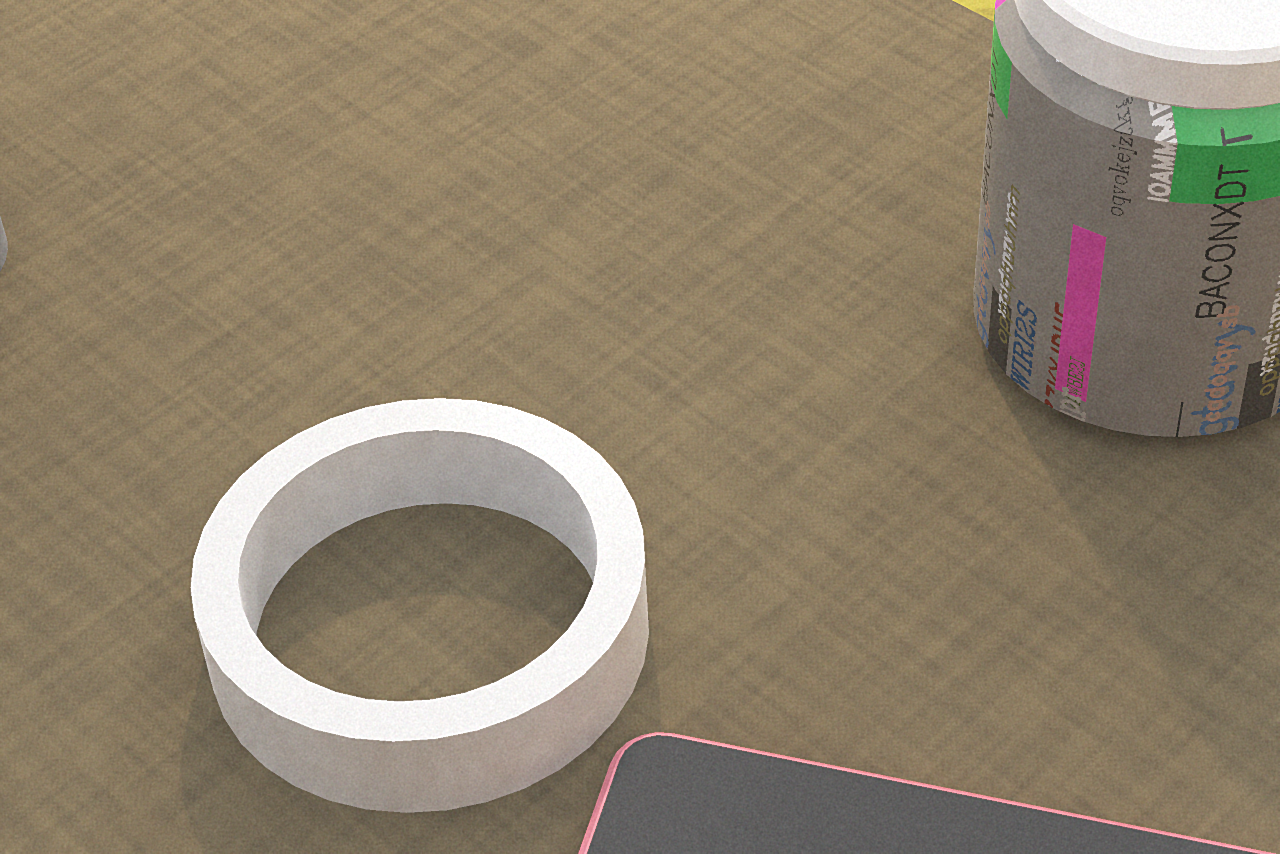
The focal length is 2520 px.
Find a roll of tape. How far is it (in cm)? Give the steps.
Position in the image: (449, 731)
Endpoints: (195, 619), (646, 591)
Size in the image = √((646 - 195)² + (619 - 591)²) = 452 px
True size ≈ 9.4 cm
Depth = focal length × true size / size in the image = 2520 × 9.4 / 452 = 52.4 cm
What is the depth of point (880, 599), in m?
0.550
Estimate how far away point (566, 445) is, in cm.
55.3
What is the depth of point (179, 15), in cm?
71.0
